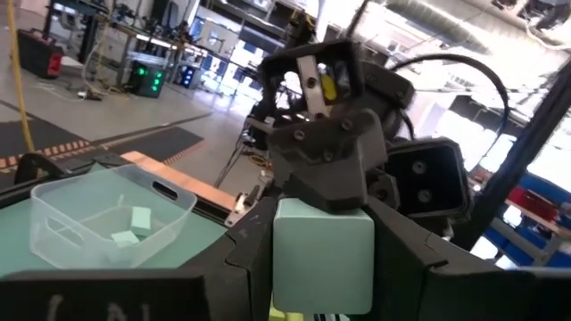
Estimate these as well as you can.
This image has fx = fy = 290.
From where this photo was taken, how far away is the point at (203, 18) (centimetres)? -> The camera is 486.0 centimetres from the point at (203, 18).
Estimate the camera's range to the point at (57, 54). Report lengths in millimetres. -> About 3154 millimetres.
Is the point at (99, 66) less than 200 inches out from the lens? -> yes
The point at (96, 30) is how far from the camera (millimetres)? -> Approximately 3671 millimetres.
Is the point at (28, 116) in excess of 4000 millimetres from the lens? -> no
